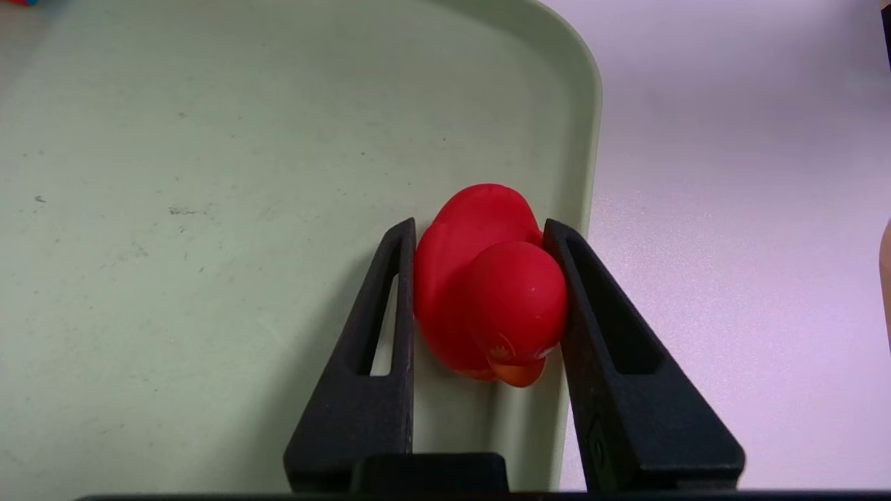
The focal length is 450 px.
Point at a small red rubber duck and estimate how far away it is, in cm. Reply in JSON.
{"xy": [487, 291], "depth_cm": 9.4}
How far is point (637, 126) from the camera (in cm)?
17.4
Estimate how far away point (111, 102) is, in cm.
13.0
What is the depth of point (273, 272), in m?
0.127
